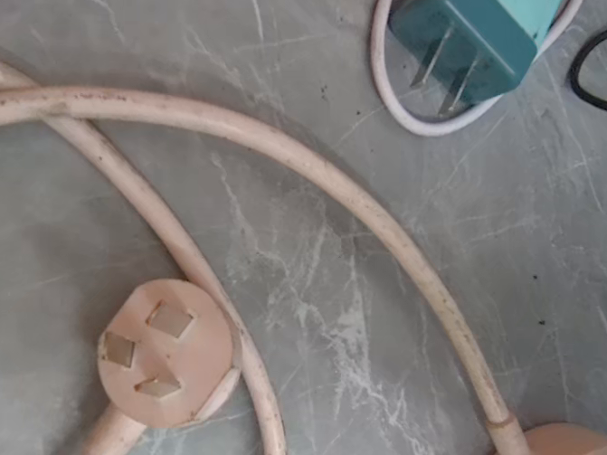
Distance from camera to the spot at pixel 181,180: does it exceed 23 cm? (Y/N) N
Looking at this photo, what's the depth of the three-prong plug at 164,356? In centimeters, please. around 15 cm
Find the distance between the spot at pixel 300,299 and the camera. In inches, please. around 8 in
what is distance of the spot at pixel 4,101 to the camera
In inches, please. around 6 in
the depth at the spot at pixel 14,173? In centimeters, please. around 16 cm
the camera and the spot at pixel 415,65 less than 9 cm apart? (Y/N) N
